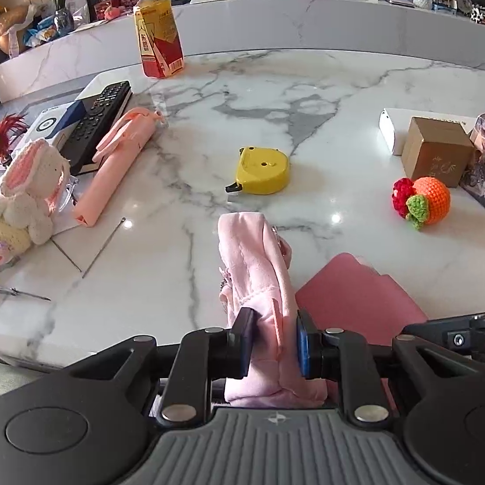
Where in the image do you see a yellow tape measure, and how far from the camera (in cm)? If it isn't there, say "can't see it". (262, 170), 30.6 cm
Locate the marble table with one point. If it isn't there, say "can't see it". (319, 78)
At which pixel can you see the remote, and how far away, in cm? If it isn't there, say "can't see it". (100, 118), 38.1 cm
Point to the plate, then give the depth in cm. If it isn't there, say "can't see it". can't see it
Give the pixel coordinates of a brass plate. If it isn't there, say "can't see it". can't see it
